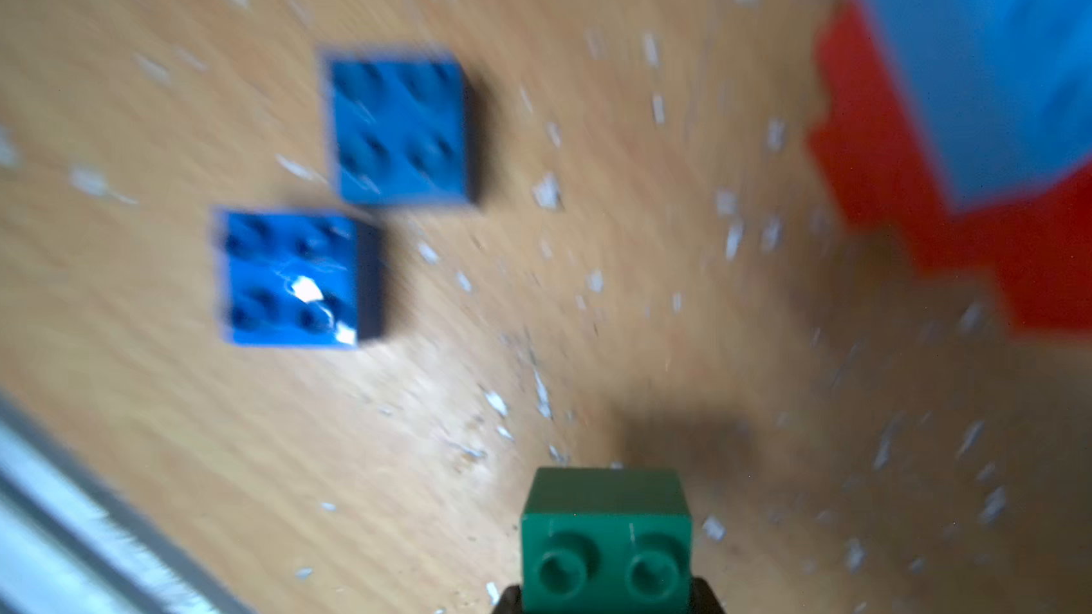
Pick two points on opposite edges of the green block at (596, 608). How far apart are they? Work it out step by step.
True span ≈ 2.9 cm
Edges: (524, 608), (688, 608)
Apparent span = 688 - 524 = 164 px
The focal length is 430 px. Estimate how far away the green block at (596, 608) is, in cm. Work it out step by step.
Depth = focal length · true span / apparent span = 430 · 2.9 / 164 = 7.6 cm
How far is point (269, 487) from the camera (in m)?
0.135
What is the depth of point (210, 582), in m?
0.137
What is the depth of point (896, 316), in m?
0.138
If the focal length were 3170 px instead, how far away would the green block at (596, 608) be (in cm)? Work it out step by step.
Depth = focal length · true span / apparent span = 3170 · 2.9 / 164 = 56.1 cm
